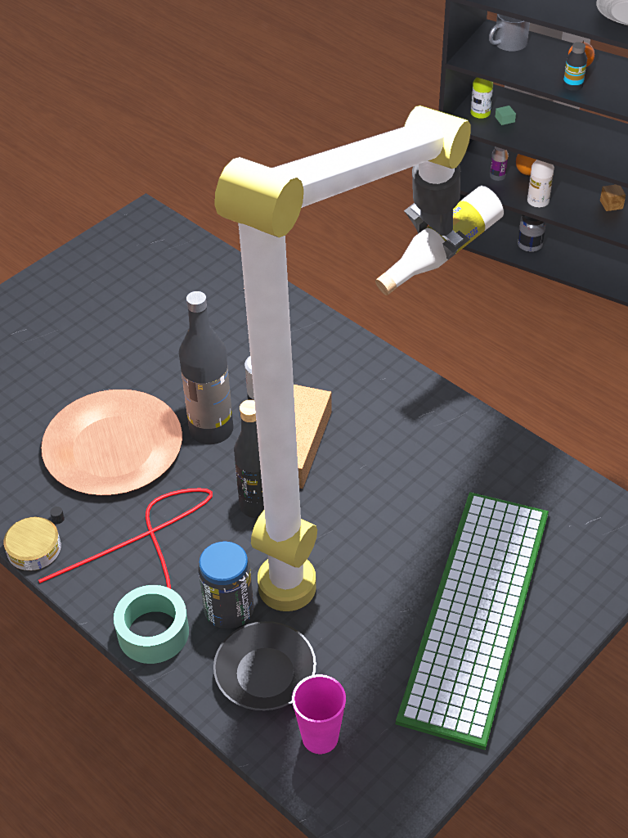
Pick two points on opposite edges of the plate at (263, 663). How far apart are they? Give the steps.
Physical span ≈ 14.3 cm
Endpoints: (233, 701), (292, 628)
Span in pixels = sqrt((292 - 233)^2 + (701 - 628)^2) = 94 px
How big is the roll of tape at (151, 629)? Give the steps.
Physical span ≈ 11.7 cm
Endpoints: (145, 585), (157, 662)
Span in pixels = sqrt((157 - 145)^2 + (662 - 585)^2) = 78 px
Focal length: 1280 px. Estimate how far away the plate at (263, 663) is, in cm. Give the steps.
Depth = focal length * physical span / span in pixels = 1280 * 14.3 / 94 = 194.7 cm
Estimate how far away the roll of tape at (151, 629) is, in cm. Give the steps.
Depth = focal length * physical span / span in pixels = 1280 * 11.7 / 78 = 192.0 cm
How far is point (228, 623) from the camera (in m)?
1.909
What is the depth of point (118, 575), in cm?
199.4
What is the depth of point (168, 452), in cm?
214.3
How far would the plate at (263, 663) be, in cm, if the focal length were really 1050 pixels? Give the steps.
Depth = focal length * physical span / span in pixels = 1050 * 14.3 / 94 = 159.7 cm
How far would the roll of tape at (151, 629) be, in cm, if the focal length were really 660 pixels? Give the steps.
Depth = focal length * physical span / span in pixels = 660 * 11.7 / 78 = 99.0 cm
